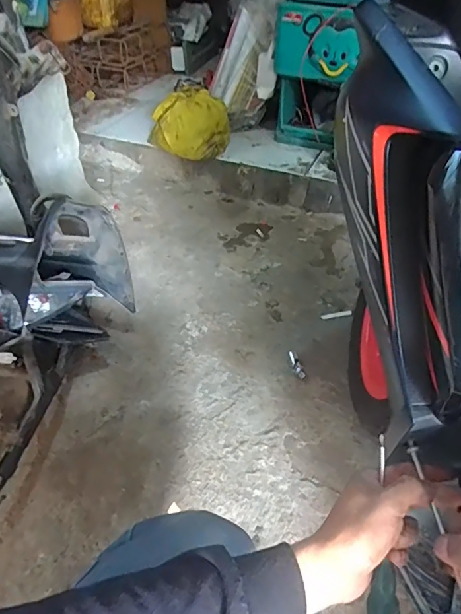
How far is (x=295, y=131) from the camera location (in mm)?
1620

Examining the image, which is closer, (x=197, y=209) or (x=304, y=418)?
(x=304, y=418)

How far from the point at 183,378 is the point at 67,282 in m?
0.314

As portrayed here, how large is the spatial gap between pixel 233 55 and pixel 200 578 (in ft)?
5.225

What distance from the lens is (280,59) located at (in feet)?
4.681

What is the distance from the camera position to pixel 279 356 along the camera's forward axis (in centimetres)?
103.9

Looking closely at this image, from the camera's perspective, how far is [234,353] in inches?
41.59

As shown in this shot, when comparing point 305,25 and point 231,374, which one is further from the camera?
point 305,25

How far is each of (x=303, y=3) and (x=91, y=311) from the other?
105.9 cm

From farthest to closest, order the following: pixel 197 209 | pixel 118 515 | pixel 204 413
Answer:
pixel 197 209, pixel 204 413, pixel 118 515

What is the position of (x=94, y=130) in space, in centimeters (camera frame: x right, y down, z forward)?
(-51.7, -67.3, 175.5)

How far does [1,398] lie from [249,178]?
0.989 m

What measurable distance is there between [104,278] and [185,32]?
5.965ft

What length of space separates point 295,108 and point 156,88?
891mm

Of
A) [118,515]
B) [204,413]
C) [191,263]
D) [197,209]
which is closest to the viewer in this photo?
[118,515]

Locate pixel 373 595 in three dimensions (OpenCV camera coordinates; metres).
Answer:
(0.115, 0.231, 0.369)

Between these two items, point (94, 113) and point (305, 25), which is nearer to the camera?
point (305, 25)

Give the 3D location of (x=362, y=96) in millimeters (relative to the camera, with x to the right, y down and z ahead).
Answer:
(133, -213, 464)

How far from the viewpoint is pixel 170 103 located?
1.550 m

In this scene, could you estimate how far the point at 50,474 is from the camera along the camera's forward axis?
2.765ft

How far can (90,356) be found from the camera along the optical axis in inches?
41.65

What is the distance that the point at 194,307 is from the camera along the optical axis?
3.833 ft

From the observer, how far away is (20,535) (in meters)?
0.767
